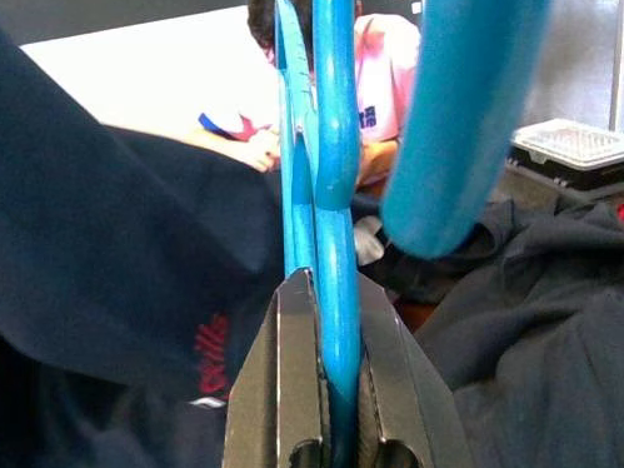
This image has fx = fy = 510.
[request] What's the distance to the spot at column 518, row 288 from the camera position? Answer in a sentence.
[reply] As far as I can tell, the spot at column 518, row 288 is 335 millimetres from the camera.
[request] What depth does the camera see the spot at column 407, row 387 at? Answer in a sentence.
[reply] The spot at column 407, row 387 sits 70 millimetres from the camera.
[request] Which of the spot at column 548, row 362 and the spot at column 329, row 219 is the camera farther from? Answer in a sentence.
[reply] Comparing the spot at column 548, row 362 with the spot at column 329, row 219, the object at greater depth is the spot at column 548, row 362.
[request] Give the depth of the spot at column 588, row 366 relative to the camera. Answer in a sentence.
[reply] The camera depth at the spot at column 588, row 366 is 240 millimetres.
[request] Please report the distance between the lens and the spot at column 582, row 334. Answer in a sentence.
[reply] The spot at column 582, row 334 lies at roughly 251 millimetres from the camera.
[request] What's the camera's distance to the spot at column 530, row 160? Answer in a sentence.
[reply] The distance from the camera to the spot at column 530, row 160 comes out to 549 millimetres.
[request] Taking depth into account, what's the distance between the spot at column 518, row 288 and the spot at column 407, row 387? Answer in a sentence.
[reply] The Euclidean distance from the spot at column 518, row 288 to the spot at column 407, row 387 measures 291 millimetres.
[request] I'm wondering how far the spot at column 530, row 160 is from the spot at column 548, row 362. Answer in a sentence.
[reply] From the spot at column 548, row 362 to the spot at column 530, row 160 it is 350 millimetres.
